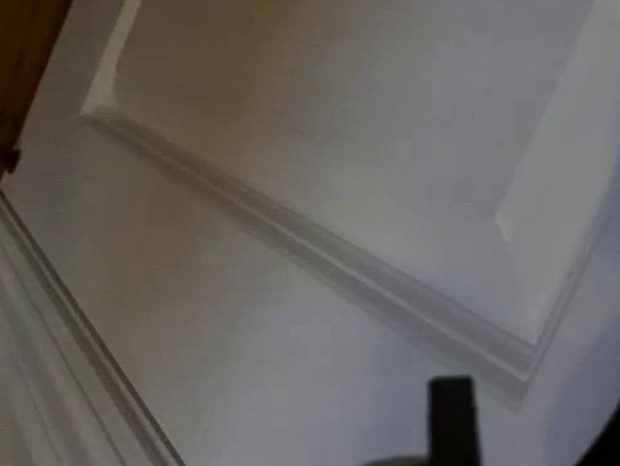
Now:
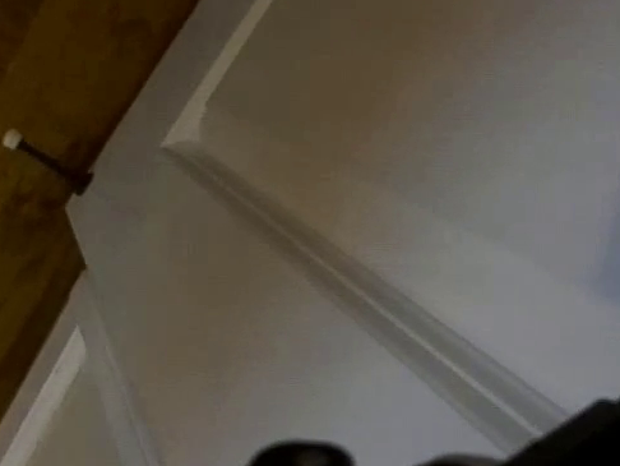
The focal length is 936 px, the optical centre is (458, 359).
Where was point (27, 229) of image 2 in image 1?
out of view
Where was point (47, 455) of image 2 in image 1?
out of view
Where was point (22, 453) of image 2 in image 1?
out of view
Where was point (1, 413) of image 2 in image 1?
out of view
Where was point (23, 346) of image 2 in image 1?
out of view
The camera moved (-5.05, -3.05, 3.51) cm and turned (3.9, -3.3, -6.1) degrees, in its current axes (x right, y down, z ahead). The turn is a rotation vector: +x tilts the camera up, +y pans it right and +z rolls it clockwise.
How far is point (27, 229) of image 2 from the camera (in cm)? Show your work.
Same point in image 1: out of view, so can't triangulate
Depth by eye ≈ 89.3 cm
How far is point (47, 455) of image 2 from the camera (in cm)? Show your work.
Same point in image 1: out of view, so can't triangulate
Depth by eye ≈ 79.3 cm
